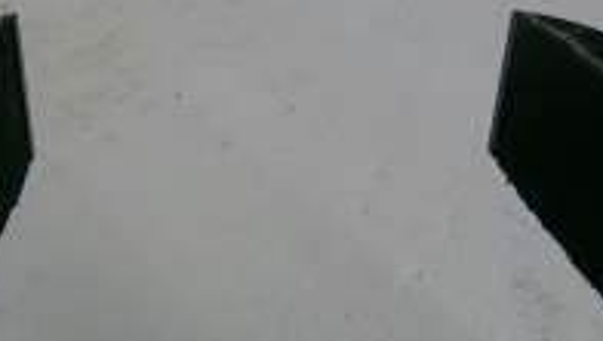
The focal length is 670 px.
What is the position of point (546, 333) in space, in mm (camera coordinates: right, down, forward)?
(70, 46, 213)

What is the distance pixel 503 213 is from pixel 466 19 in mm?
111

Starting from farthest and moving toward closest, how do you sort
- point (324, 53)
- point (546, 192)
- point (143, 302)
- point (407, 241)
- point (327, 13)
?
point (327, 13), point (324, 53), point (407, 241), point (143, 302), point (546, 192)

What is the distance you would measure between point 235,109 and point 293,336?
9.4 cm

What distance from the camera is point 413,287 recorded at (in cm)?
21.6

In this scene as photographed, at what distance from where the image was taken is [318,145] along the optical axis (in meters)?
0.250

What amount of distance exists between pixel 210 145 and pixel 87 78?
61mm

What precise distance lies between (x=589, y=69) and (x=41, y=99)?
0.682 feet

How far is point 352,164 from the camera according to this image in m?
0.246

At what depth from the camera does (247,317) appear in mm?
201

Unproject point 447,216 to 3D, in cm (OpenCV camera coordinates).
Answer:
(4.8, 1.5, 23.7)

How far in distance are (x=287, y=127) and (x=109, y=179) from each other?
0.070 meters

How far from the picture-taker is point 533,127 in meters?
0.107

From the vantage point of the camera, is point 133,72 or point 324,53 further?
point 324,53

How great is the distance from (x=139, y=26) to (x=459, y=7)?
0.149m

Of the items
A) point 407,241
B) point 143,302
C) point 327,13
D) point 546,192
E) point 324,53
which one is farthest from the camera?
point 327,13

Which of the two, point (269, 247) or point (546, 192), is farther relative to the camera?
point (269, 247)

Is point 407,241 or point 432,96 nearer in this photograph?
point 407,241

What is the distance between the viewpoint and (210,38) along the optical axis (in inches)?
11.19

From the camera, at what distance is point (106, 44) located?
273 mm

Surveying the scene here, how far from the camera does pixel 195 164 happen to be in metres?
0.237

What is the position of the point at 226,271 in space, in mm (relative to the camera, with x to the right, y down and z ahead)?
(-24, 31, 210)

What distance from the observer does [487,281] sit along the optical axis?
0.222 meters
